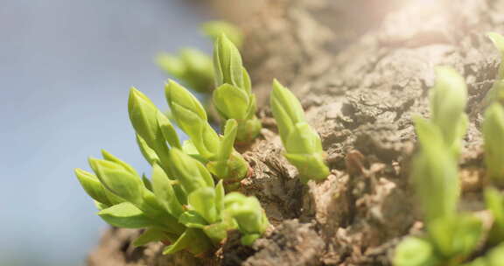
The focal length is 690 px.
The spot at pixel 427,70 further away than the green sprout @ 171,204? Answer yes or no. Yes.
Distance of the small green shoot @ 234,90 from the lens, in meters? 0.127
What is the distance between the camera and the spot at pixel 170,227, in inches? 4.9
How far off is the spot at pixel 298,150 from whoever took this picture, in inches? 4.6
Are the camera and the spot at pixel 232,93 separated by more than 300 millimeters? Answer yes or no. No.
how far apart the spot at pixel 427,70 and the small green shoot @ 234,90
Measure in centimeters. 4.4
